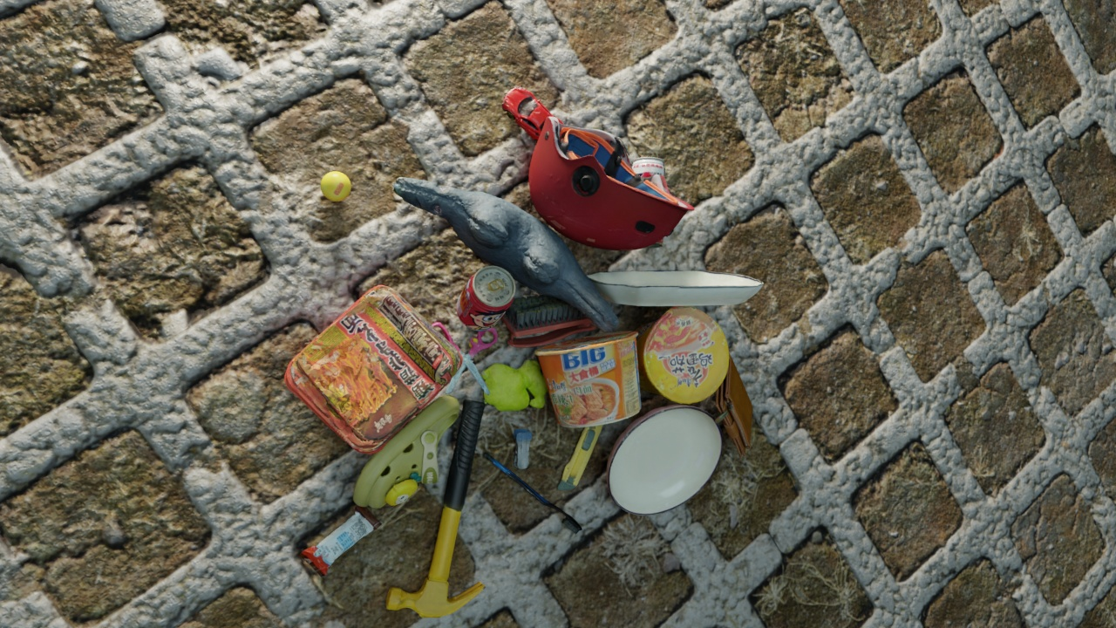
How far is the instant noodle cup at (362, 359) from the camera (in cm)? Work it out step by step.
Edges: (423, 317), (321, 420)
Real span ≈ 19.2 cm
Apparent span = √((423 - 321)² + (420 - 317)²) = 145 px
Focal length ≈ 800 px
Distance = focal length · real span / apparent span = 800 · 19.2 / 145 = 105.9 cm
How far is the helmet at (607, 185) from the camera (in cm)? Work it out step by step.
Edges: (545, 119), (669, 234)
Real span ≈ 24.0 cm
Apparent span = √((669 - 545)² + (234 - 119)²) = 169 px
Distance = focal length · real span / apparent span = 800 · 24.0 / 169 = 113.6 cm
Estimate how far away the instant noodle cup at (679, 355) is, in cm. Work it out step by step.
Edges: (684, 307), (684, 404)
Real span ≈ 14.6 cm
Apparent span = 404 - 307 = 97 px
Distance = focal length · real span / apparent span = 800 · 14.6 / 97 = 120.4 cm
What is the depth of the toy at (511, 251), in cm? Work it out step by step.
Edges: (393, 182), (617, 316)
Real span ≈ 36.3 cm
Apparent span = √((617 - 393)² + (316 - 182)²) = 261 px
Distance = focal length · real span / apparent span = 800 · 36.3 / 261 = 111.3 cm
